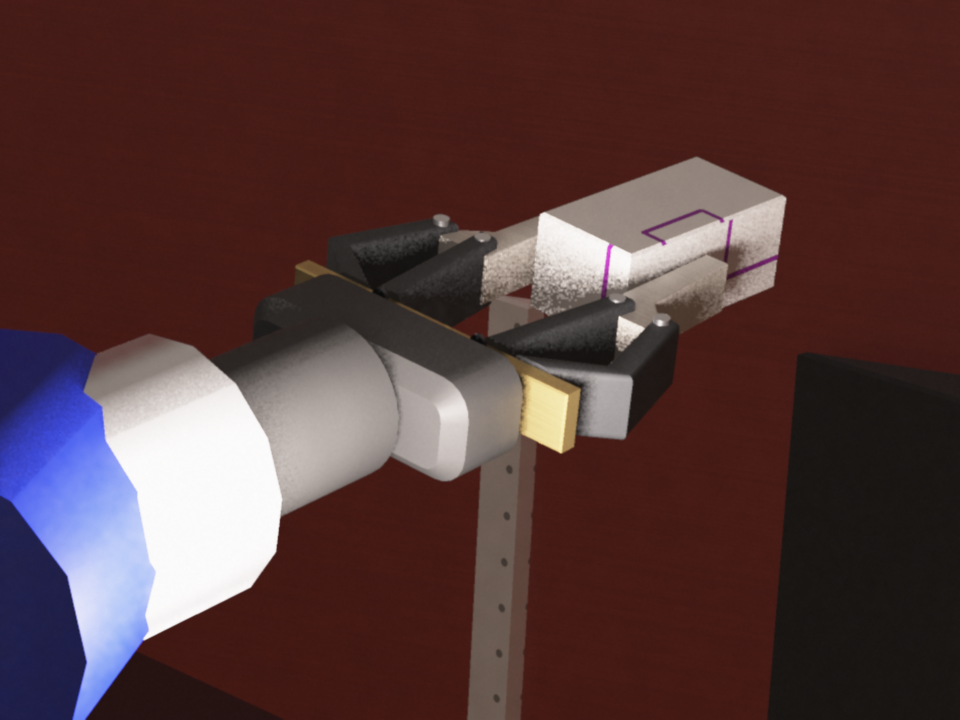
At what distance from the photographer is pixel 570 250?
0.872 m

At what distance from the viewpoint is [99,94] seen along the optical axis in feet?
11.064

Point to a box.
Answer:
(658, 236)

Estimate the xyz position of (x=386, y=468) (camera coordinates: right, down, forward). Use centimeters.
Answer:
(-9.9, 11.5, 336.8)

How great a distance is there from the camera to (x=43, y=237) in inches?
135.46

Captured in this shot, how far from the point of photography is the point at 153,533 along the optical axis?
2.344ft

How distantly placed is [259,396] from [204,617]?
2.758 metres

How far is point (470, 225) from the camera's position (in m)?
3.262

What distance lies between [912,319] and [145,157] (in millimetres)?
838

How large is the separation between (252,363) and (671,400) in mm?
2478

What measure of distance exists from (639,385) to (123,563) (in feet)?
0.563

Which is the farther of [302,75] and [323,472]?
[302,75]

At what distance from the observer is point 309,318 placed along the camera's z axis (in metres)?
0.798

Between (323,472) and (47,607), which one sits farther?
(323,472)

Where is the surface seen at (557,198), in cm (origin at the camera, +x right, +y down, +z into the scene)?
(7.9, -16.4, 322.1)

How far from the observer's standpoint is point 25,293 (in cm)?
346.6

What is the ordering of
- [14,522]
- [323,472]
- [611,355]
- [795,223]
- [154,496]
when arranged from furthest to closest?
[795,223] → [611,355] → [323,472] → [154,496] → [14,522]

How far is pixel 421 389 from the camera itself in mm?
787
